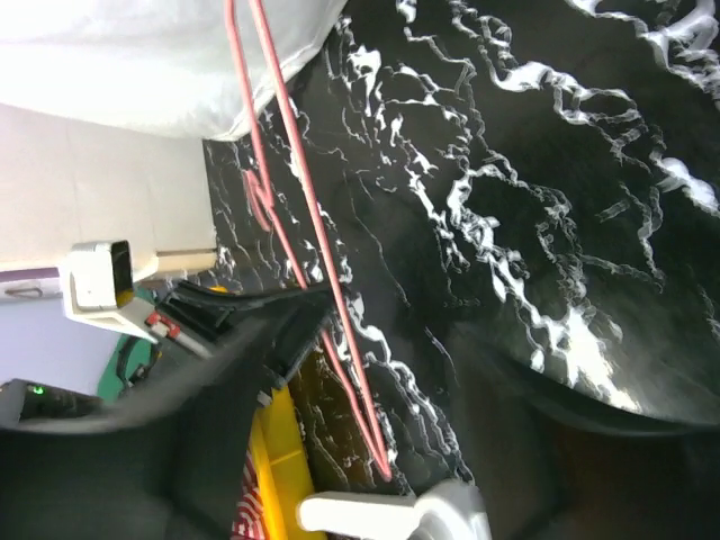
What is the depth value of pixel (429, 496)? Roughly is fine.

About 31 centimetres

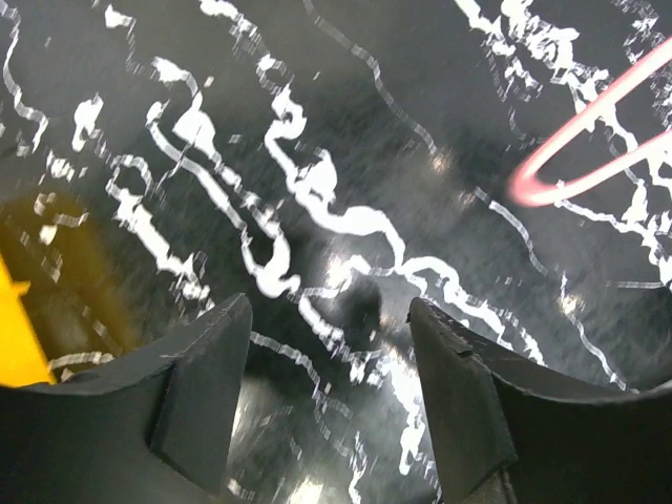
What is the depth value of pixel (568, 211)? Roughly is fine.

About 20 centimetres

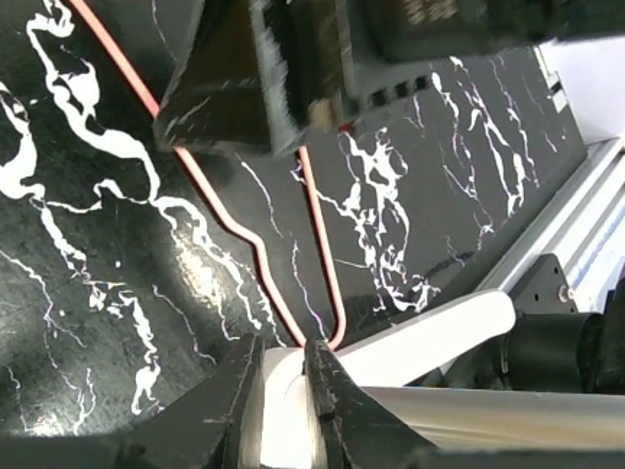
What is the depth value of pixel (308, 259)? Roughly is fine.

About 31 centimetres

